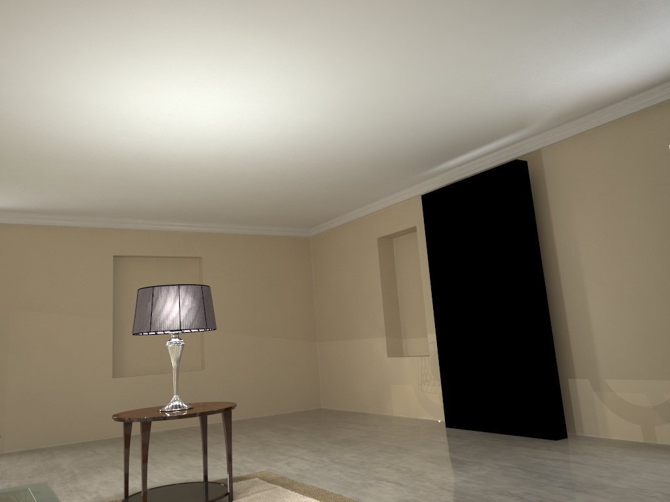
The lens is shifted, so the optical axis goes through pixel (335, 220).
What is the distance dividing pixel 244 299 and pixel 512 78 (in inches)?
181

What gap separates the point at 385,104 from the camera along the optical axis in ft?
12.9

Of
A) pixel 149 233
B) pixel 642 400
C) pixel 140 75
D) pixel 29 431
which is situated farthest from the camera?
pixel 149 233

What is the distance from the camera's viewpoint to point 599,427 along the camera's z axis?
4.21 m

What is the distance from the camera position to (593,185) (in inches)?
171

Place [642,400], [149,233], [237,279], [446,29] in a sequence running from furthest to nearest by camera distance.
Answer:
[237,279], [149,233], [642,400], [446,29]

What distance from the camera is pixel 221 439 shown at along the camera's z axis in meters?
5.42

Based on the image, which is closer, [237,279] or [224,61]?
[224,61]

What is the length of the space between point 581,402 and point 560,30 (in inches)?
109

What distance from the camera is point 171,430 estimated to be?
6340 millimetres

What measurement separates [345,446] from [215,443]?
132 centimetres

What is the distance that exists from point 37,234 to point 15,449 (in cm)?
214

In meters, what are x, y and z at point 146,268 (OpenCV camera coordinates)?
(-2.21, 0.58, 6.79)

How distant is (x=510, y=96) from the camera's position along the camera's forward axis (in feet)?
13.0

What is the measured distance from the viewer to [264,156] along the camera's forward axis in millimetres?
4827

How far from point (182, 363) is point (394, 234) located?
9.49 feet

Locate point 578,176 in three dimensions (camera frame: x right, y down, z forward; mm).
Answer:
(1873, -333, 4464)

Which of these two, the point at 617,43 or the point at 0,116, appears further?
the point at 0,116

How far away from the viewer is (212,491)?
125 inches

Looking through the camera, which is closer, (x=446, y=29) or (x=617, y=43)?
(x=446, y=29)

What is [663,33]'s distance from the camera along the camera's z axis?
323 cm

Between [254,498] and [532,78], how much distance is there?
2998mm

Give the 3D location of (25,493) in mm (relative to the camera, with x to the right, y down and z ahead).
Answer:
(-2386, 2106, 4462)
